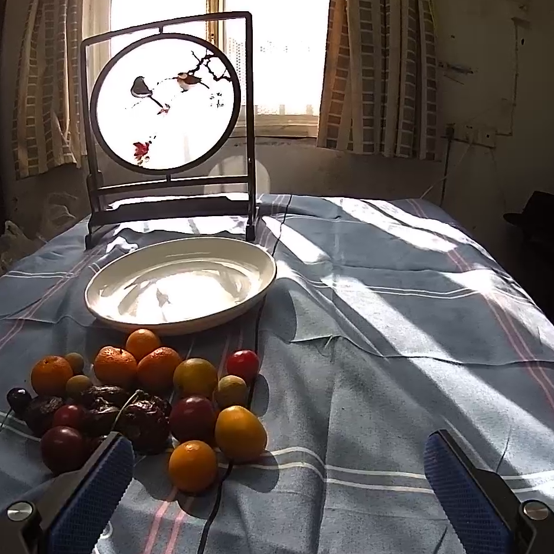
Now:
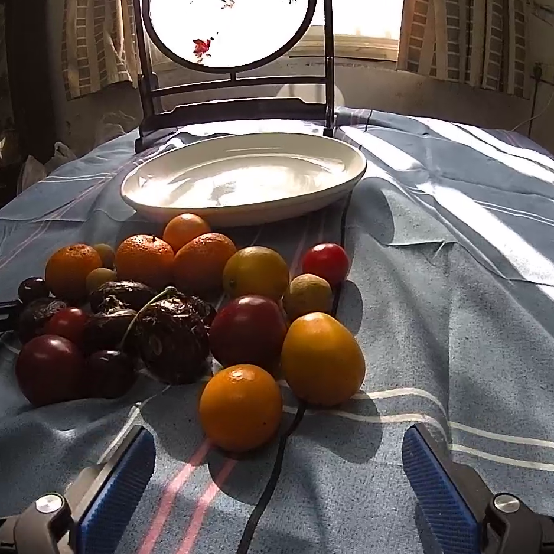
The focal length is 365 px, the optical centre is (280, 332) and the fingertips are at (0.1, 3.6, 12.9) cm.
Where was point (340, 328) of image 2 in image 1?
[249, 415]
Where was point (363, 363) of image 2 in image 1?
[265, 435]
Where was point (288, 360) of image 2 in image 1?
[219, 436]
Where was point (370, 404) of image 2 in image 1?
[272, 459]
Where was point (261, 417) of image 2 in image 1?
[206, 471]
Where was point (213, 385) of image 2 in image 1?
[175, 454]
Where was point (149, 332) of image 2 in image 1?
[131, 423]
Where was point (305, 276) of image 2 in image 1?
[228, 377]
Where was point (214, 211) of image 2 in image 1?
[162, 326]
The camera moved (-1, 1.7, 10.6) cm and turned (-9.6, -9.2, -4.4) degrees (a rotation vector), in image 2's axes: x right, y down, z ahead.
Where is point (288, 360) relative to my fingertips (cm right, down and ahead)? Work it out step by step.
Same point in image 1: (219, 436)
Lens distortion: too large to triangulate
Estimated depth ≈ 15.8 cm
Right of the camera = (x − centre x) × depth ÷ focal length = (288 − 280) × 15.8 ÷ 365 = 0.3 cm
Down from the camera = (y − centre y) × depth ÷ focal length = (360 − 332) × 15.8 ÷ 365 = 1.2 cm
From the fingertips = (right, down, depth) − fingertips = (0.3, 1.2, 15.8) − (0.1, 3.6, 12.9) = (0.2, -2.4, 2.9) cm
Is that point where the fingertips would close? no
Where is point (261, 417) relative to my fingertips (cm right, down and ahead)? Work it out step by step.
Same point in image 1: (206, 471)
Lens distortion: too large to triangulate
Estimated depth ≈ 13.8 cm
Right of the camera = (x − centre x) × depth ÷ focal length = (261 − 280) × 13.8 ÷ 365 = -0.7 cm
Down from the camera = (y − centre y) × depth ÷ focal length = (417 − 332) × 13.8 ÷ 365 = 3.2 cm
From the fingertips = (right, down, depth) − fingertips = (-0.7, 3.2, 13.8) − (0.1, 3.6, 12.9) = (-0.8, -0.4, 0.9) cm
Is that point where the fingertips would close? maybe
